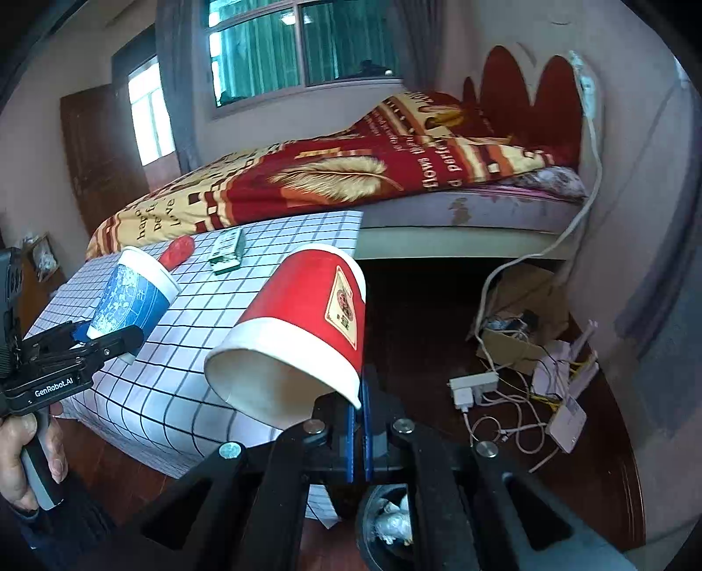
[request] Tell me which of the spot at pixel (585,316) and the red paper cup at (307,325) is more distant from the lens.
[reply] the spot at pixel (585,316)
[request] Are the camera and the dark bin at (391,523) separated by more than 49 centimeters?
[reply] no
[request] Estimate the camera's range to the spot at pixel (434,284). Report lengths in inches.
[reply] 42.4 inches
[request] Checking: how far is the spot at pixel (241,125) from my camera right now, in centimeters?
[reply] 169.4 centimeters
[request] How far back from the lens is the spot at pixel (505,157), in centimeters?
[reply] 55.8 centimeters
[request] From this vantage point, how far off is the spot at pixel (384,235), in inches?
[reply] 27.8 inches
